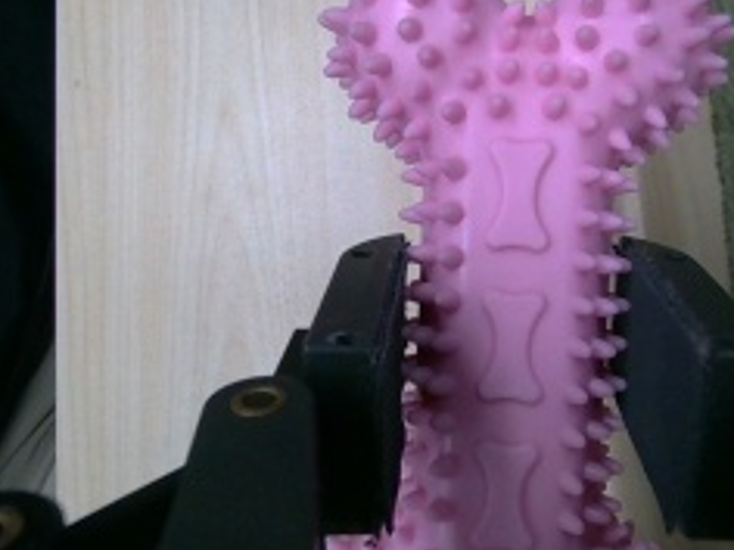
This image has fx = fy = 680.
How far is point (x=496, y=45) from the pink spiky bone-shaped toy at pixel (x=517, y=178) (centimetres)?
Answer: 1.6 cm
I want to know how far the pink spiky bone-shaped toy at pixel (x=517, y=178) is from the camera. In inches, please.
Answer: 3.0 in
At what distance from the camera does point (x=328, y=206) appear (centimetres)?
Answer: 24.3 cm
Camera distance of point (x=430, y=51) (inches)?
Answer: 3.0 in
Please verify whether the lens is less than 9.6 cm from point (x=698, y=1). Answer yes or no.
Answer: Yes
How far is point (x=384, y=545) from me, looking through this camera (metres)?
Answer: 0.086 m
